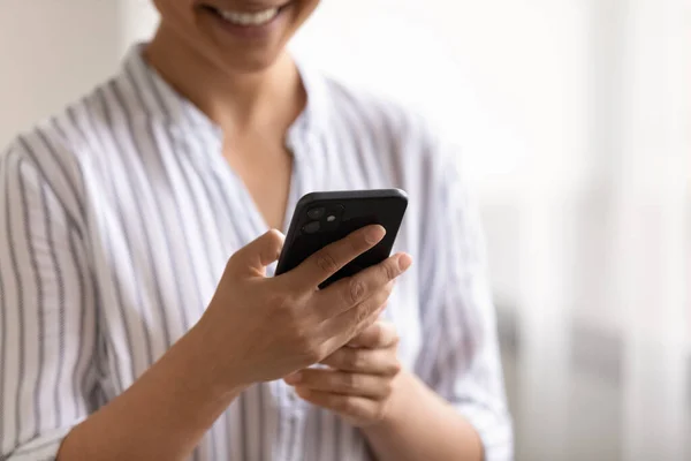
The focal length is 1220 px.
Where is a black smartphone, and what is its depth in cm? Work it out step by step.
Pixel: (340, 224)
Edges: (283, 246), (407, 205)
Apparent size = √((407 − 283)² + (246 − 205)²) = 131 px
Real size ≈ 8.6 cm
Depth = focal length × real size ÷ apparent size = 1220 × 8.6 ÷ 131 = 80.1 cm
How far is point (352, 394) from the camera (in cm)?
93.5
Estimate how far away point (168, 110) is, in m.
1.001
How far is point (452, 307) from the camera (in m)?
1.067
